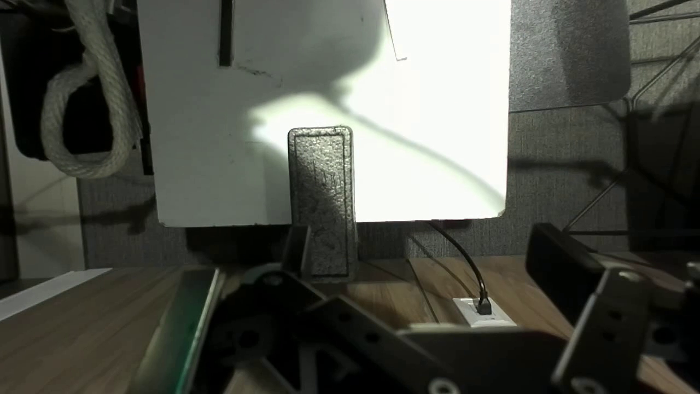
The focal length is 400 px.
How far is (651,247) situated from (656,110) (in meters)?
0.40

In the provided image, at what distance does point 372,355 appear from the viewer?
0.255ft

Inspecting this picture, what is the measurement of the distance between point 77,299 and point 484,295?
955 millimetres

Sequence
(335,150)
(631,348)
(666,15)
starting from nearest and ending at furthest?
(631,348), (335,150), (666,15)

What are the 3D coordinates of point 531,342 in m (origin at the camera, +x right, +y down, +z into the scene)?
(0.042, 0.033, 0.092)

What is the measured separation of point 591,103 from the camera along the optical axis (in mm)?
382

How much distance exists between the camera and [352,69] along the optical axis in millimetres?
329

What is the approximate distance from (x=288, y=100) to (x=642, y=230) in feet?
4.16

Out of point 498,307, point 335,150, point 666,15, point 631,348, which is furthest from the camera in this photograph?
point 666,15

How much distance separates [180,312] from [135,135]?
336 millimetres

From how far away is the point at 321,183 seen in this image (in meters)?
0.33

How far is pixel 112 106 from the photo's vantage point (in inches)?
13.84

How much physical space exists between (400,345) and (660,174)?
1426 mm

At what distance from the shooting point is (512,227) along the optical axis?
119.8 centimetres

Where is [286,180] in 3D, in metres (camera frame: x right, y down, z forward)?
(-0.053, -0.014, 0.341)

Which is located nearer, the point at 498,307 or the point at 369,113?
the point at 369,113

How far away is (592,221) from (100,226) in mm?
1517

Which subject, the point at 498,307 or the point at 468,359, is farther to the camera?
the point at 498,307

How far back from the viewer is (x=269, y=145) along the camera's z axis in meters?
0.34

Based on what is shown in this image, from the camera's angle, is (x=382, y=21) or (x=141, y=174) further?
(x=141, y=174)

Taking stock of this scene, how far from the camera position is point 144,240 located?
50.35 inches

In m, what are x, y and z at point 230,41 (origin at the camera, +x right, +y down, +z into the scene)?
(-0.098, -0.128, 0.331)

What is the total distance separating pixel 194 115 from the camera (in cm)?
34.1
